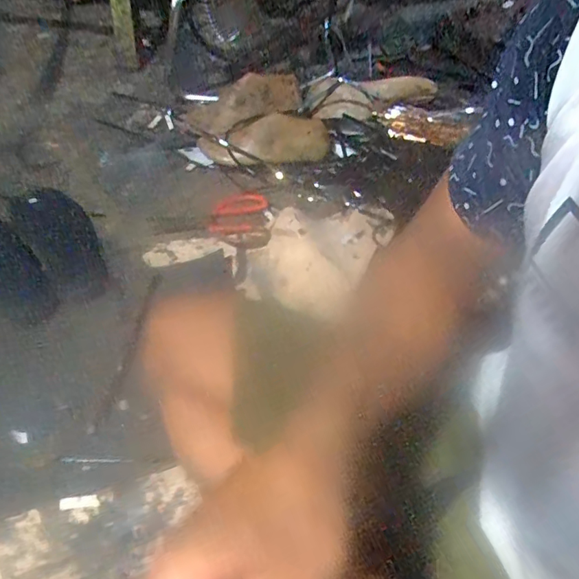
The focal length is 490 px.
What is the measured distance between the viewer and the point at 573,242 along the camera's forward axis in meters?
0.232

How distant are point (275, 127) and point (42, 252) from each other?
0.436 meters

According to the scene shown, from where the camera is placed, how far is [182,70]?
0.943 m

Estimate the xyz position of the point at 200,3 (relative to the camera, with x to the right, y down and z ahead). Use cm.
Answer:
(-14.6, -47.1, 80.6)

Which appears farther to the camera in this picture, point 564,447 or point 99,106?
point 99,106

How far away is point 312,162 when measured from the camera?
846 millimetres

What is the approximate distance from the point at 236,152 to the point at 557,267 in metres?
0.686

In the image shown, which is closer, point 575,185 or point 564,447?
point 575,185

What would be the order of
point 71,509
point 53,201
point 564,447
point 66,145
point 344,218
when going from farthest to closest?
point 66,145
point 344,218
point 53,201
point 71,509
point 564,447

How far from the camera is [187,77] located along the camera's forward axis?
0.964 meters

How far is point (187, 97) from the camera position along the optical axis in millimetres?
975

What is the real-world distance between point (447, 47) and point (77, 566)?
1028 mm

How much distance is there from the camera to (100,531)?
1.623 feet

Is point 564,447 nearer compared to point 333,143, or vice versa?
point 564,447

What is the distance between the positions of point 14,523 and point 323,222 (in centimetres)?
54.8

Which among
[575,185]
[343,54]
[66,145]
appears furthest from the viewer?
[343,54]

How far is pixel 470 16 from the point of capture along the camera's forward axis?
3.263 feet

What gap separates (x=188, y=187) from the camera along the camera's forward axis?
81.4cm

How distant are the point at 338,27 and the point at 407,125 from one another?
31.7 centimetres

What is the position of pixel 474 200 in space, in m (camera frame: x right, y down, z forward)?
(0.119, -0.057, 0.315)

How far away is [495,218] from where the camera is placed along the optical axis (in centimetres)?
30.7

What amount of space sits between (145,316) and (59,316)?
103 millimetres

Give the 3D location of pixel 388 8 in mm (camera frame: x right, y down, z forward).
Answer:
(226, -643, 1123)
